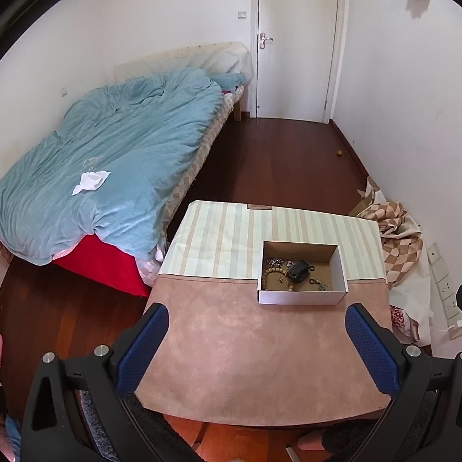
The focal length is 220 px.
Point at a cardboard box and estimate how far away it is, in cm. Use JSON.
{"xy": [302, 297], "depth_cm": 42.6}
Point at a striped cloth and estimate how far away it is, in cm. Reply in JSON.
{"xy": [219, 249], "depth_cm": 55.2}
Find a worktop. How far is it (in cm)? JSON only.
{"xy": [254, 348], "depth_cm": 40.0}
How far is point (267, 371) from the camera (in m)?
0.371
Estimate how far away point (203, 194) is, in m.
1.376
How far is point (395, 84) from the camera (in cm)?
88.4
